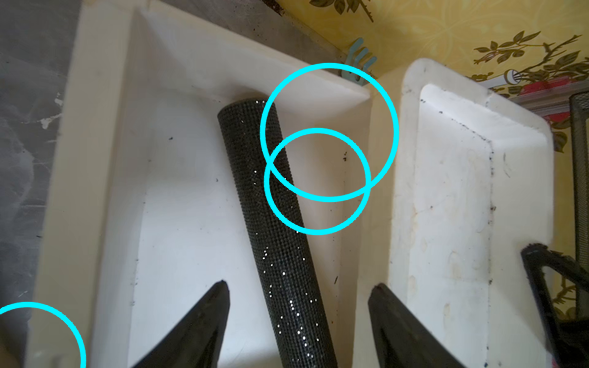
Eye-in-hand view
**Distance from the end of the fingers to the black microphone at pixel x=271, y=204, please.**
2.0 in

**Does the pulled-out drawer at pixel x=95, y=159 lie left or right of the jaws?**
Left

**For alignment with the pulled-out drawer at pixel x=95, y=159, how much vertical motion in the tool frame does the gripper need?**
2.4 in up

